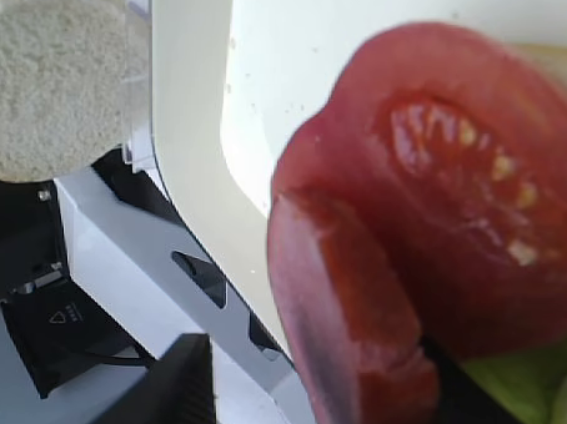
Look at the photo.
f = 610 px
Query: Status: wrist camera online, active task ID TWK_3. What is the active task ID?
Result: TWK_3
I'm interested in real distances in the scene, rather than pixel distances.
Query: Could you work out the distance between the spot at column 79, row 162 and the spot at column 118, row 230?
Result: around 12.8 centimeters
Query: What depth would a depth sensor at the camera report for the red tomato slice at column 491, row 208?
Result: around 10.0 centimeters
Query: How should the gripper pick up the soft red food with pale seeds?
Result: Hold it lightly by its edges so it doesn't get crushed or torn.
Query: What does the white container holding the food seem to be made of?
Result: Smooth, hard plastic, by the look of it
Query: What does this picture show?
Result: It is a close-up of red, sliced food that looks like tomato and something green in a white container, with a round, speckled beige item off to one side and a dark gripper finger at the edge.
Query: Which is nearer in depth, the point at column 349, row 344 or the spot at column 118, row 230?
Result: the point at column 349, row 344
